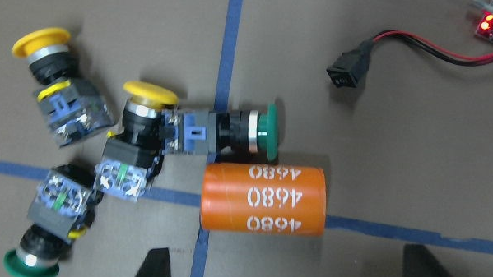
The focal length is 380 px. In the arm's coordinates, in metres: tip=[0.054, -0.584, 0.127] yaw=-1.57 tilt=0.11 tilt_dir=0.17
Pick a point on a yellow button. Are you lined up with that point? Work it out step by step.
Yellow button: pixel (40, 39)
Going straight down, the gripper lands at: (277, 206)
Gap right in the picture ≈ -0.158 m
Gap up in the picture ≈ 0.114 m
Picture right, in the arm's axes = (cos(yaw), sin(yaw)) = (cos(-1.57), sin(-1.57)) = (0.001, -1.000)
Picture up, in the arm's axes = (-sin(yaw), cos(yaw)) = (1.000, 0.001)
Move = gap right × picture right + gap up × picture up = -0.158 × (0.001, -1.000) + 0.114 × (1.000, 0.001) = (0.114, 0.158) m
Goal = tip + move = (0.054, -0.584) + (0.114, 0.158) = (0.168, -0.426) m
Distance to move = √(0.114² + 0.158²) = 0.195 m
Lined up (within 0.02 m)? 0.195 ≥ 0.02, so no
